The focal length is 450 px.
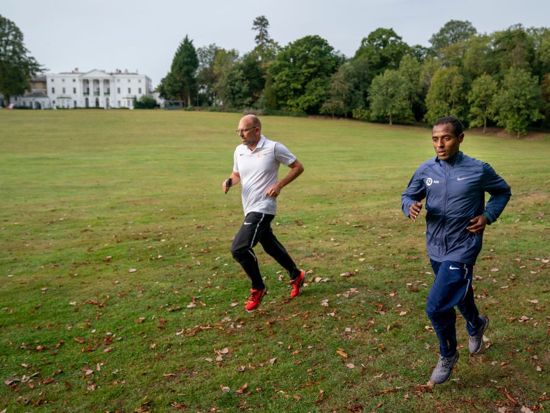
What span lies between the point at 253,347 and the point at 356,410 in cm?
173

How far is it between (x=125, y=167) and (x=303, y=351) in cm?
2356

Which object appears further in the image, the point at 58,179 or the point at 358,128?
the point at 358,128

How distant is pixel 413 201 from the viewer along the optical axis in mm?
4683

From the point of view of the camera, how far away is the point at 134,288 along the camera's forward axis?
25.9 ft

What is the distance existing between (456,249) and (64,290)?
6585 mm

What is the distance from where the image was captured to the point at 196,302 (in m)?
7.16

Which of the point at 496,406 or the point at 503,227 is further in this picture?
the point at 503,227

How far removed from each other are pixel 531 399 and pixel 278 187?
3.92 m

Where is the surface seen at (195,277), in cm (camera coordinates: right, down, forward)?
(-146, 131, 836)

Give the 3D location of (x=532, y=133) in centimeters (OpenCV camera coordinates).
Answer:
(3712, -1058, 6372)

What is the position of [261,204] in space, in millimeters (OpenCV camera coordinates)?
(-188, -35, 6516)

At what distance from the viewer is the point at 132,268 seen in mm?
9022

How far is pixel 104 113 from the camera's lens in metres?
78.1

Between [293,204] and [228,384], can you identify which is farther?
[293,204]

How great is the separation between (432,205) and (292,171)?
8.42 feet

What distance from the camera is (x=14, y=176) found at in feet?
76.4

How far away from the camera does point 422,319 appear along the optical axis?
614 centimetres

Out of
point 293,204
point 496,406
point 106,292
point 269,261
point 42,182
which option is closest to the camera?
point 496,406

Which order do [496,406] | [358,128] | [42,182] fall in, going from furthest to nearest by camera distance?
[358,128] → [42,182] → [496,406]

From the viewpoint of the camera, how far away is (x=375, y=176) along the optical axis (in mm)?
22458

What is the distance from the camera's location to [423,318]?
6182 millimetres

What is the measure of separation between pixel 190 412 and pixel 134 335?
204cm
